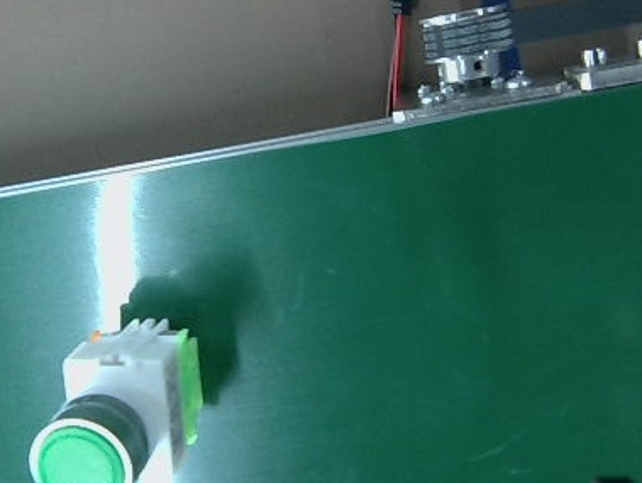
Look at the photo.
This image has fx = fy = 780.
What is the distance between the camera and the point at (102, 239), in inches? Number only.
9.7

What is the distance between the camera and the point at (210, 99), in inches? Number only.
11.8

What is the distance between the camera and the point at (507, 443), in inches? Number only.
9.7

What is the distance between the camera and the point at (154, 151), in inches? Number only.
12.1

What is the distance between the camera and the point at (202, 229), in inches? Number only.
9.5

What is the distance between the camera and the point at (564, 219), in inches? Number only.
8.9

